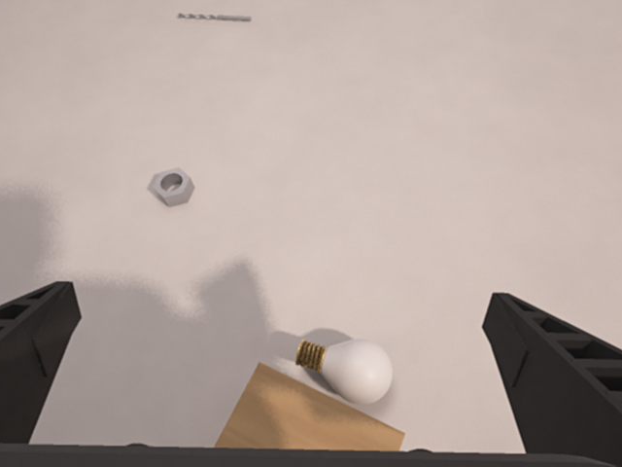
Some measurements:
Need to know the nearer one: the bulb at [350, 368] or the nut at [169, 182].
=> the bulb
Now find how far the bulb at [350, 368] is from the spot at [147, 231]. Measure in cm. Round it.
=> 14 cm
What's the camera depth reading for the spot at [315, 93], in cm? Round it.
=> 31 cm
